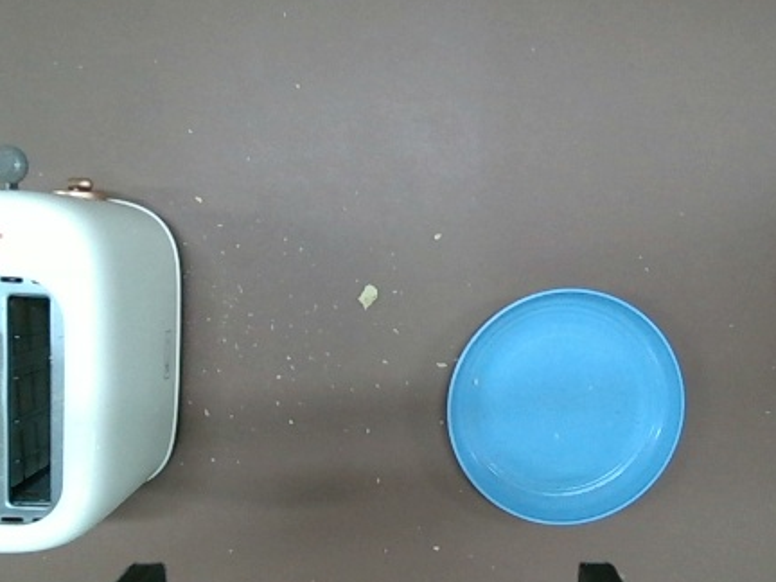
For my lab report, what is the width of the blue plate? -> about 20cm
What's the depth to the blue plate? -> about 59cm
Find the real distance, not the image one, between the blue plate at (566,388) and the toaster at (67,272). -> about 39cm
